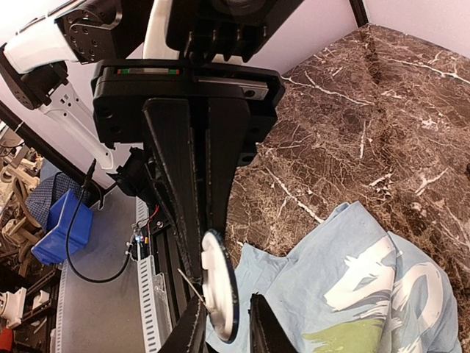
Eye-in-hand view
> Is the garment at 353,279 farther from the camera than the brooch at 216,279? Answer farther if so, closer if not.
farther
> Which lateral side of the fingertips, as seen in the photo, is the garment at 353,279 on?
right
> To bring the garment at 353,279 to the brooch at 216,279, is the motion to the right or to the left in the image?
left
